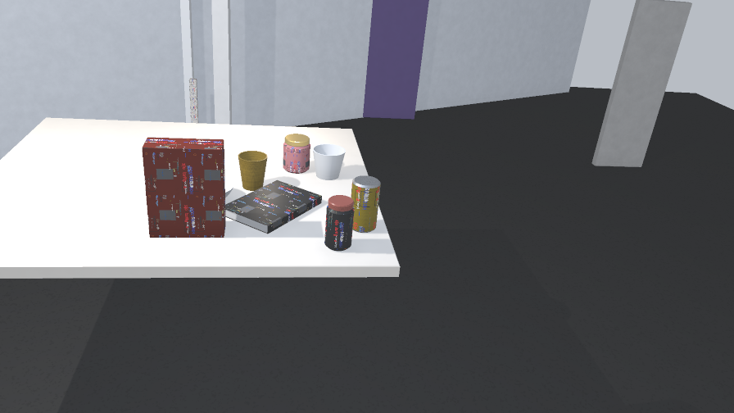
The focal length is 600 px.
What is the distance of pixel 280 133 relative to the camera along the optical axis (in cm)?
197.4

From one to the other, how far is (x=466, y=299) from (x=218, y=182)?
5.032ft

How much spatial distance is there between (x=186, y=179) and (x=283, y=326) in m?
1.135

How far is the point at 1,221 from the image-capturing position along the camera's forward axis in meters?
1.310

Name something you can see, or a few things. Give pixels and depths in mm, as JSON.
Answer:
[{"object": "book", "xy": [272, 206], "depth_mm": 1444}, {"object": "jar", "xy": [339, 223], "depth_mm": 1283}, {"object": "can", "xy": [365, 202], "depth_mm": 1367}]

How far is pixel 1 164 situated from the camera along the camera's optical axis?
1.573m

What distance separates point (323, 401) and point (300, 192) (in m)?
0.787

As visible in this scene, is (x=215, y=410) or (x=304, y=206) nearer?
(x=304, y=206)

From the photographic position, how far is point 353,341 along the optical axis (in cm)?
222.4

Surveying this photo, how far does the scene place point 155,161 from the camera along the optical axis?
1228 mm

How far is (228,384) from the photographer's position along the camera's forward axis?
6.462ft

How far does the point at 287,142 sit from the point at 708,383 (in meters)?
1.767

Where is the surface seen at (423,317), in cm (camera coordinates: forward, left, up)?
(239.5, -22.9, -44.6)

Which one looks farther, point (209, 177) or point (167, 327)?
point (167, 327)

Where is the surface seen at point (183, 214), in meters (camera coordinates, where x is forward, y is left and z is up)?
(1.290, 0.396, -0.017)

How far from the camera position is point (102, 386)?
1915 millimetres

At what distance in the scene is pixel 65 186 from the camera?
58.66 inches

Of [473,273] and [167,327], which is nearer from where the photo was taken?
[167,327]
